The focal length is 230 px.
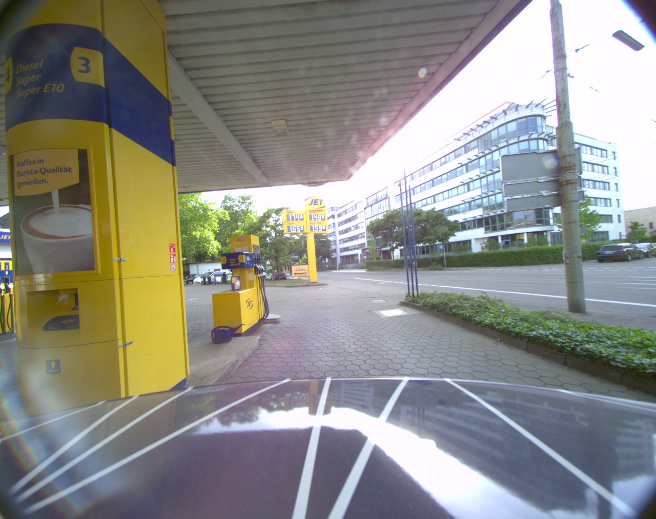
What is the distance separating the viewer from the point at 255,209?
6265 cm

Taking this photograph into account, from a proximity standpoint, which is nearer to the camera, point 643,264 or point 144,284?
point 144,284

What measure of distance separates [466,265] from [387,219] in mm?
12094

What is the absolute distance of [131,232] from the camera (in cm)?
218

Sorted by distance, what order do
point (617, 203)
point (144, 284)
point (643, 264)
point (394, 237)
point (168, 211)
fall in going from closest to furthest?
point (144, 284)
point (168, 211)
point (643, 264)
point (394, 237)
point (617, 203)

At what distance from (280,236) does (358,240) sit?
4726cm

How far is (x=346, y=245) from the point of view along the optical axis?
78814 millimetres

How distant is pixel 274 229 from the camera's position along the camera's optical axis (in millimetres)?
26825

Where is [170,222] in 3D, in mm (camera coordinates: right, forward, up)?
(-1822, 2637, 448)

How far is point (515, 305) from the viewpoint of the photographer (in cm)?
808

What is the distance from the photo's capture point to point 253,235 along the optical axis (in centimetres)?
2623

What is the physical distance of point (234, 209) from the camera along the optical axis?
58376 millimetres

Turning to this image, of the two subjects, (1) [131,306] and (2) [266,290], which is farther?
(2) [266,290]

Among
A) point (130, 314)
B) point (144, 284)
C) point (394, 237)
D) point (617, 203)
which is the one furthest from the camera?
point (617, 203)

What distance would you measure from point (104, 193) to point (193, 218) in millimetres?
43354

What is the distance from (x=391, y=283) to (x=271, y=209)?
15.8 metres

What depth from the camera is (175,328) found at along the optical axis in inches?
104

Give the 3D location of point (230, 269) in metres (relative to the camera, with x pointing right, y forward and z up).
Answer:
(-2.16, 5.02, -0.15)

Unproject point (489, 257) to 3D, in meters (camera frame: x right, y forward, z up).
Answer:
(18.74, 27.04, 0.56)

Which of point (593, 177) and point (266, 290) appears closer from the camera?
point (266, 290)

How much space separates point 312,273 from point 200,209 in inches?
1053

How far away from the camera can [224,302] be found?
4.63 meters

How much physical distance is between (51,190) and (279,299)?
11.3 metres
